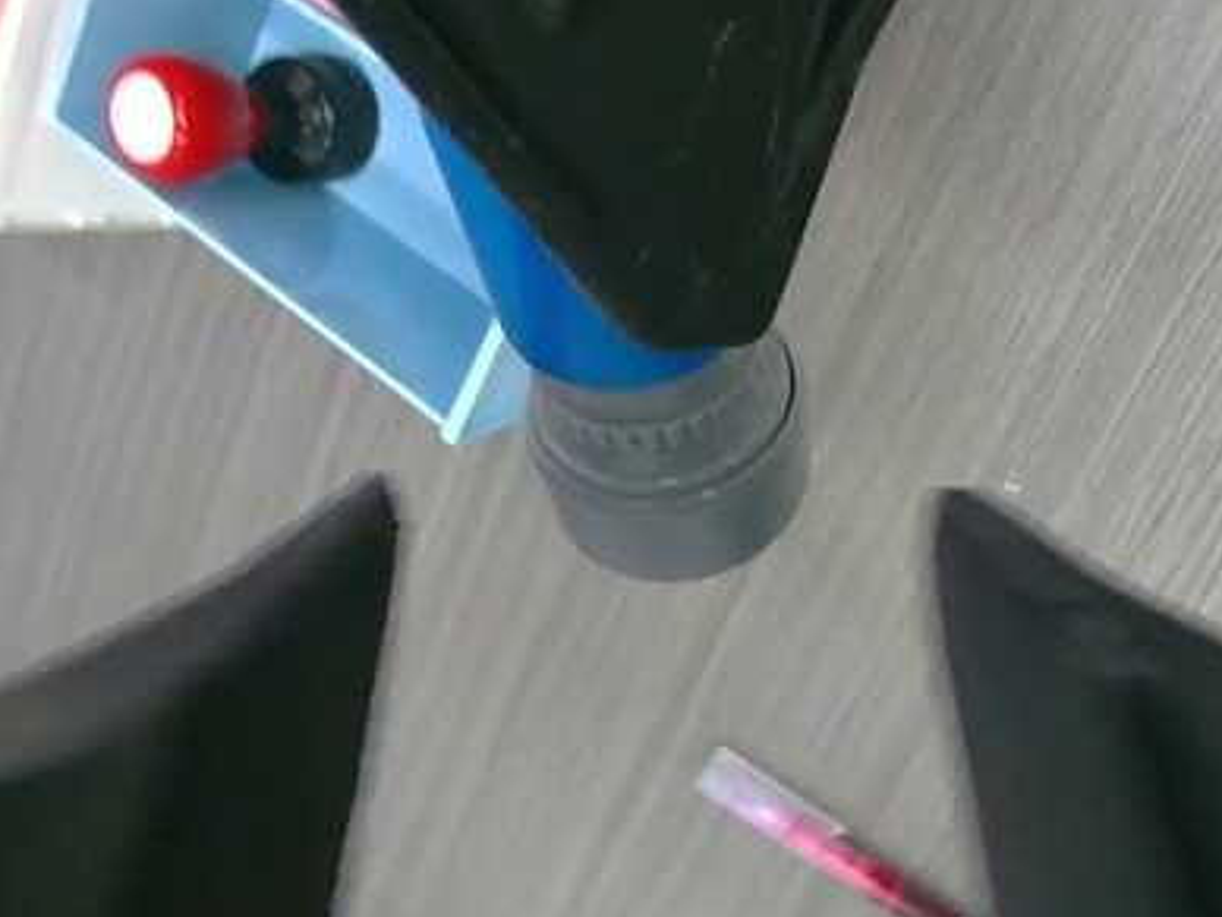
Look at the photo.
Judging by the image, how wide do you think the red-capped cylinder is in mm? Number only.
41
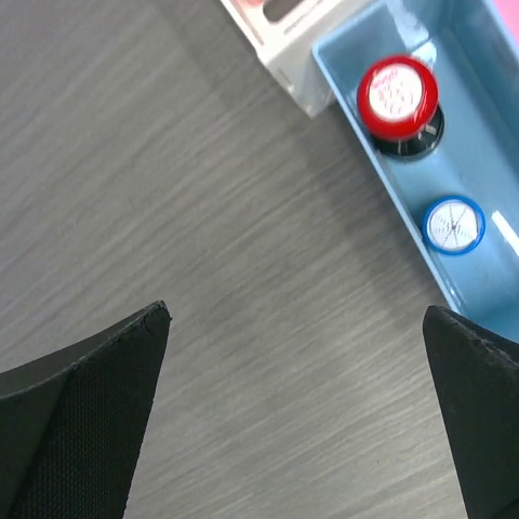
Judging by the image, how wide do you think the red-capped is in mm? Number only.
34
